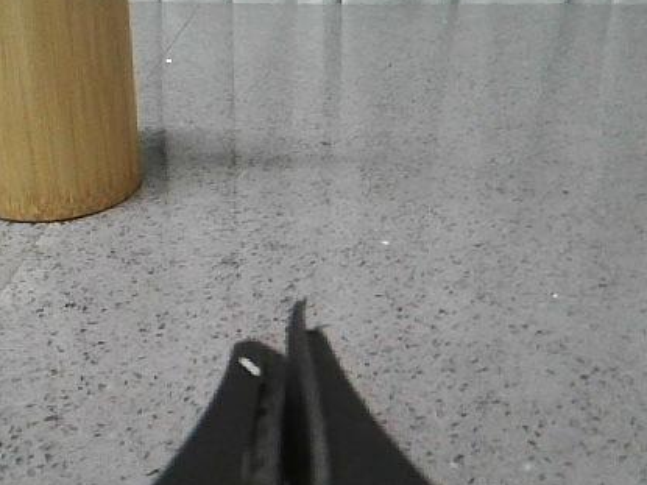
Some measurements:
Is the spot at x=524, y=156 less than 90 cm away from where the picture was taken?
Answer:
Yes.
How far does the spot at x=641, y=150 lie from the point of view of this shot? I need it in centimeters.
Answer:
42.3 cm or so.
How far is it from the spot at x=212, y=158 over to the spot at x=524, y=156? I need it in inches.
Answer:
Looks like 6.5 in.
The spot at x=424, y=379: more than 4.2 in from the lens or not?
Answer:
Yes.
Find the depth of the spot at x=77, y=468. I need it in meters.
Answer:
Roughly 0.214 m.
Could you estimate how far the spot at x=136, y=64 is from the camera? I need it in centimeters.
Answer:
I'd say 55.6 cm.
